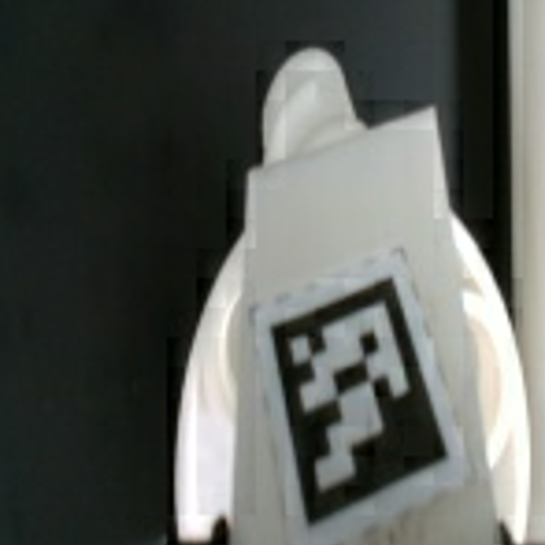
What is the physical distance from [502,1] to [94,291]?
144mm

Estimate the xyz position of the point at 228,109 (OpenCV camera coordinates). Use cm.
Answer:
(-1.4, -3.0, 19.3)

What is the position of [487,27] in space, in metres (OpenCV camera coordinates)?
(0.071, -0.046, 0.189)

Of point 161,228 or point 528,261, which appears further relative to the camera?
point 161,228

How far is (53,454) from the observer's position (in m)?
0.20

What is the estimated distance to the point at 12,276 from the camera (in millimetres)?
197

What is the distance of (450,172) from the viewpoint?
193 millimetres

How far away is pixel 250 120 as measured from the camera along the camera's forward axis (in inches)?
7.59

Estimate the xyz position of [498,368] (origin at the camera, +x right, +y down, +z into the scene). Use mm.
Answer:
(65, 16, 163)

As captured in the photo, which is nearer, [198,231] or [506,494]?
[506,494]

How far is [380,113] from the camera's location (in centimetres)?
19.3

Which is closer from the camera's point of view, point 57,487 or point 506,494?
point 506,494

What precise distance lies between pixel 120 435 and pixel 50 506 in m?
0.03

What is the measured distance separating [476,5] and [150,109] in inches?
4.27

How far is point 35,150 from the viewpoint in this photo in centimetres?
19.4

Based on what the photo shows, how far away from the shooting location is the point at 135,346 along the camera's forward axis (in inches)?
7.80

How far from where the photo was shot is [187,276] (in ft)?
0.64

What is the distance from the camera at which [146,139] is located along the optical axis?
194 mm

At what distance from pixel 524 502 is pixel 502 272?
4.8 centimetres

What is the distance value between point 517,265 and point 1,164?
16.6cm

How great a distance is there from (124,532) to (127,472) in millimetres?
12
